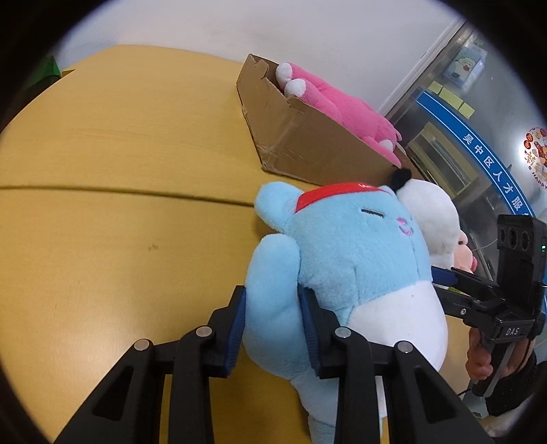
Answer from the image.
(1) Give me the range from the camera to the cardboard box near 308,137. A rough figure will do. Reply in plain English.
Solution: Along the camera's viewing axis, the cardboard box near 308,137 is 190 mm out.
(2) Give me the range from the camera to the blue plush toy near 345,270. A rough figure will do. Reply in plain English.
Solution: Along the camera's viewing axis, the blue plush toy near 345,270 is 100 mm out.
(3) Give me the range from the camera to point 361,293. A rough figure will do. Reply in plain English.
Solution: Along the camera's viewing axis, point 361,293 is 96 mm out.
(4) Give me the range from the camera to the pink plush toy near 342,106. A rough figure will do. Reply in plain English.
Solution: Along the camera's viewing axis, the pink plush toy near 342,106 is 336 mm out.
